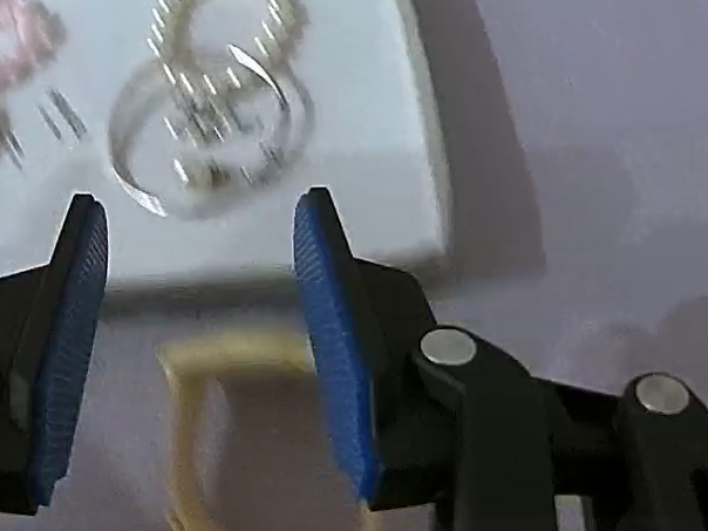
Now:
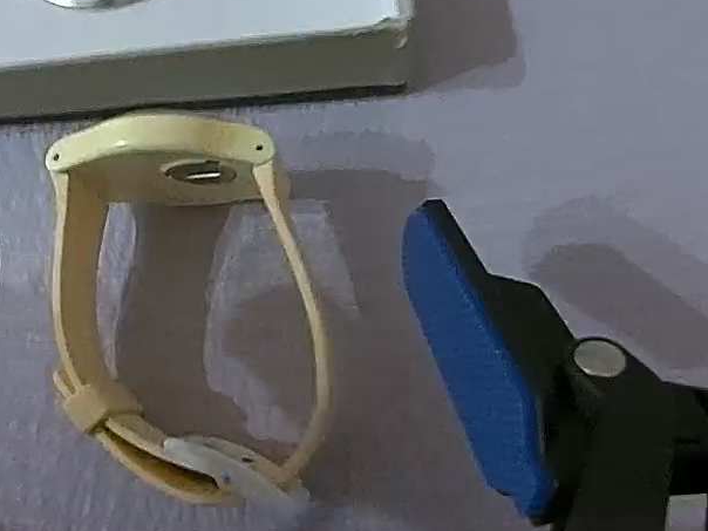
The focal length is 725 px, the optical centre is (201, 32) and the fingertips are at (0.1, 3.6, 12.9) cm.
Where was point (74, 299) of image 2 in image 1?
[182, 464]
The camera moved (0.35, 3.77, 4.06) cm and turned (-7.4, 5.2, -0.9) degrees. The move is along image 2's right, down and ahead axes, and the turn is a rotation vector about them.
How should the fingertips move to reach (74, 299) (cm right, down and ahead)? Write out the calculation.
Same point in image 1: (182, 464)
Lens distortion: too large to triangulate
Depth by eye ≈ 13.5 cm
Right of the camera ≈ -2.5 cm
Down from the camera ≈ 5.3 cm
Offset = (right, down, depth) − fingertips = (-2.5, 5.3, 13.5) − (0.1, 3.6, 12.9) = (-2.6, 1.7, 0.6) cm
If I closed now, would that point be between the fingertips? maybe
